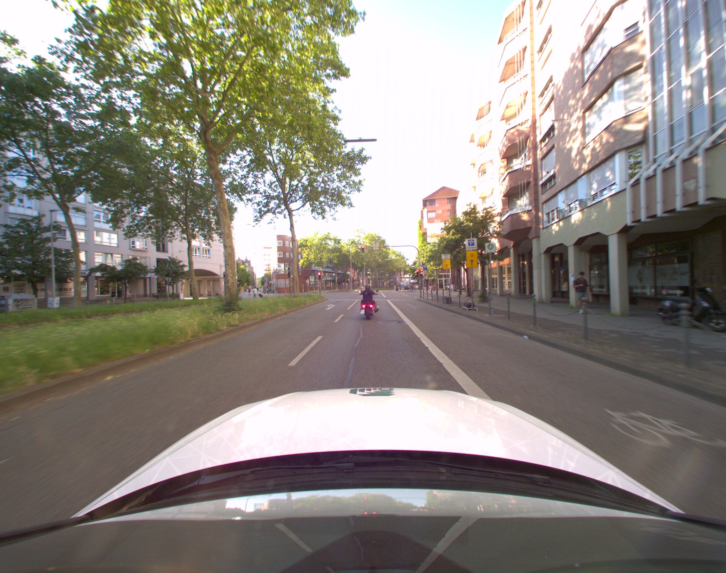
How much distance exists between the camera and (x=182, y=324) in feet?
25.3

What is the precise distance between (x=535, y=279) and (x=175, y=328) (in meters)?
19.4

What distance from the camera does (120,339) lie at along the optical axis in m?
5.96

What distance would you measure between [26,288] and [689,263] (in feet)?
174

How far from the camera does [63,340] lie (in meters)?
5.60

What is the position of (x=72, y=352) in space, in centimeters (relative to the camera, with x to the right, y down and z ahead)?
(-526, 120, 484)

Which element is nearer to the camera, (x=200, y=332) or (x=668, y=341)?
(x=668, y=341)

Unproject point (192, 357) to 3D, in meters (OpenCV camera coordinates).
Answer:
(-3.87, 1.59, 6.00)

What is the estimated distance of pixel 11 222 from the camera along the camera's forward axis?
27.1 m

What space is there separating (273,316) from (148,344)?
656 centimetres

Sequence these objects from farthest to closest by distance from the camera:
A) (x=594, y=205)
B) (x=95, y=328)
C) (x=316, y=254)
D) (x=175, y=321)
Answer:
(x=316, y=254)
(x=594, y=205)
(x=175, y=321)
(x=95, y=328)

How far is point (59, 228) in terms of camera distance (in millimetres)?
25755

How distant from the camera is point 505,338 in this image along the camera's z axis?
24.5ft

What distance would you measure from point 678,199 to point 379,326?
9.49 metres

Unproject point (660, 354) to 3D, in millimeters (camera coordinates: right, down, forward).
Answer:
(5501, 1295, 5120)

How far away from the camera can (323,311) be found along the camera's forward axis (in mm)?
15926

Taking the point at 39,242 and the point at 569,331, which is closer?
the point at 569,331

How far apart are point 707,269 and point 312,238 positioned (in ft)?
225

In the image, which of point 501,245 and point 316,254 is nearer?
point 501,245

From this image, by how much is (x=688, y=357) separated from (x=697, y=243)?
8312 mm

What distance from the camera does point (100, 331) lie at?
21.5ft

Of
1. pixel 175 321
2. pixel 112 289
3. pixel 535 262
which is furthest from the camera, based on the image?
pixel 112 289

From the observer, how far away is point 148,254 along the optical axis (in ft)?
132
